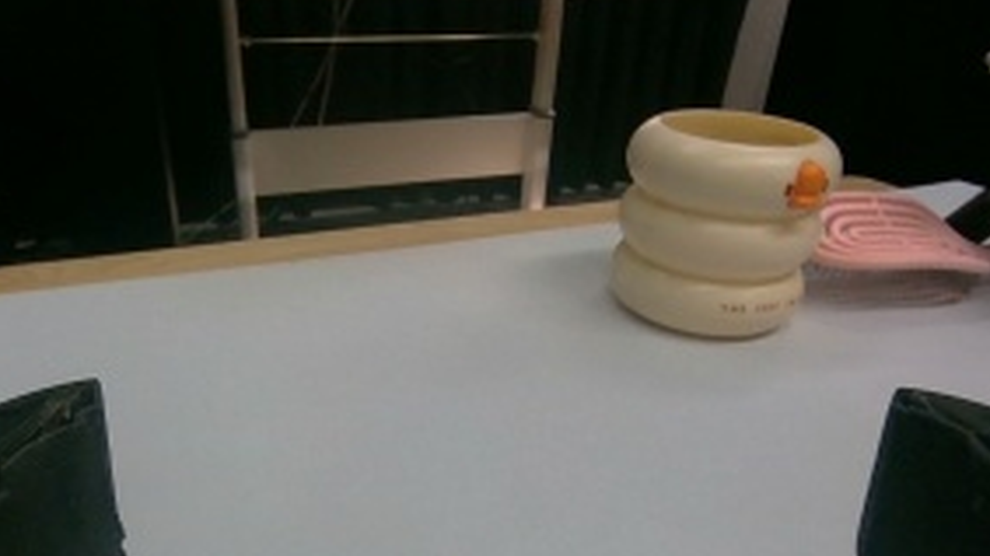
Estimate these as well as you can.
The cup near (729, 222) is approximately 4 inches in width.
The cup near (729, 222) sits 14 inches from the camera.
